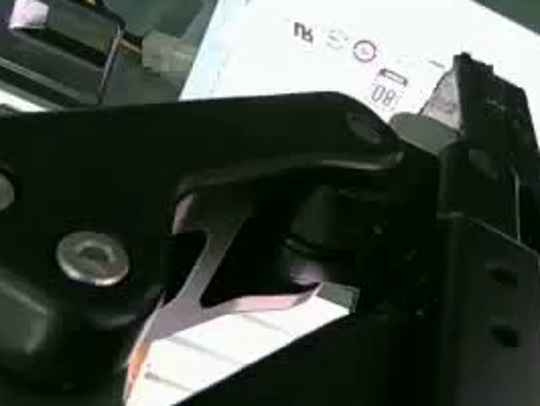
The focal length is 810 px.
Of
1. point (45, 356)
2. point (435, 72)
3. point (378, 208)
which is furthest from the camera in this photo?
point (435, 72)

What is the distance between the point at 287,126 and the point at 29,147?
0.034 m

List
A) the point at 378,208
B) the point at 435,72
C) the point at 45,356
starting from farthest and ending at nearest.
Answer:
the point at 435,72 > the point at 378,208 > the point at 45,356

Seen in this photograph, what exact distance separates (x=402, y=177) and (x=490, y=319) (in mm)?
38

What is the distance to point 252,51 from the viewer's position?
0.222 m

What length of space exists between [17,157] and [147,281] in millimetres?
20

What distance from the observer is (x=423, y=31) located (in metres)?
0.209

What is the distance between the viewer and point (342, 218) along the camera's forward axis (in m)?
0.111

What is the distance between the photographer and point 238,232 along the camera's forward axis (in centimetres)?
10.6

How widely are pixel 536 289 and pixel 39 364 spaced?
5.2 cm

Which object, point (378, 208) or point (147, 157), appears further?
point (378, 208)

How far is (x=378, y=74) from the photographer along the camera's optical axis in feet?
0.718

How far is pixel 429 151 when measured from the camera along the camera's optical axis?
120mm

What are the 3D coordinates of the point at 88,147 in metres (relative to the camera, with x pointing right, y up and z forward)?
(-0.019, 0.006, 0.091)

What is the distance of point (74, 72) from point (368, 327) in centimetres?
17.1

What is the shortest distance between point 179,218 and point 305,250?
0.026m

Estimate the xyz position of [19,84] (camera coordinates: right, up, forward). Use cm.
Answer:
(-6.9, 3.4, 23.9)

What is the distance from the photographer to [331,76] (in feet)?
0.727

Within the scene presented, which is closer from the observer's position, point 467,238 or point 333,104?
point 467,238

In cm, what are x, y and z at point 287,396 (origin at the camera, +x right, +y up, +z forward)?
(0.2, -1.8, 7.7)

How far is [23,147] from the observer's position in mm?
88

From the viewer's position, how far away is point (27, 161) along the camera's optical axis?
8.6cm
